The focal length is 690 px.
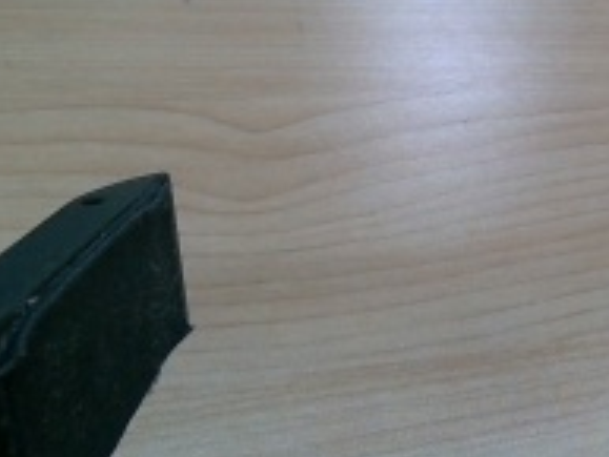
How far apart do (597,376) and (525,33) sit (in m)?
0.133

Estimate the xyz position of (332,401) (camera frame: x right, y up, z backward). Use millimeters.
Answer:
(6, -35, -142)

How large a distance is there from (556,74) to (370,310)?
11.0cm

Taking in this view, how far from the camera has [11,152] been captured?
0.626 ft

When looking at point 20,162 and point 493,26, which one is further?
point 493,26

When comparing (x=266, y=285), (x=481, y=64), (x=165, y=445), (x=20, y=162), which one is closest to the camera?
(x=165, y=445)

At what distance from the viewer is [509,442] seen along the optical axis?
13.3 centimetres

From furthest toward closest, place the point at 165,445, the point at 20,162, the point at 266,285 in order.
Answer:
the point at 20,162
the point at 266,285
the point at 165,445

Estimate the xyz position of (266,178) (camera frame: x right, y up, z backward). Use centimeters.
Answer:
(-0.9, 1.3, -18.4)

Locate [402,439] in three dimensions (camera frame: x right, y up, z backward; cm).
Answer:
(2.0, -4.2, -13.6)

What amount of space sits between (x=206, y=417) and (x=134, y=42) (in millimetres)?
130

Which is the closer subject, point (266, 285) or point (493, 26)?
point (266, 285)

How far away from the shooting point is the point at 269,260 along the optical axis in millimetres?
166

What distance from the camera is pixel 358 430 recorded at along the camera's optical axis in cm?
13.8

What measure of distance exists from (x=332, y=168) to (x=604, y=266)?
0.246ft

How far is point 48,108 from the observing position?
20.3 cm

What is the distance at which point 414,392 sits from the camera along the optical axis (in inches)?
5.59

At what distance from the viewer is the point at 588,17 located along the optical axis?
233mm

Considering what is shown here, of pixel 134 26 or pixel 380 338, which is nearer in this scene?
pixel 380 338

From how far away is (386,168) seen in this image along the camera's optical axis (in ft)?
0.608

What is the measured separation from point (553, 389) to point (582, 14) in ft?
0.509

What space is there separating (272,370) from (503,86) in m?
0.117

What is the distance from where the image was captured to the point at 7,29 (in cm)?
22.8
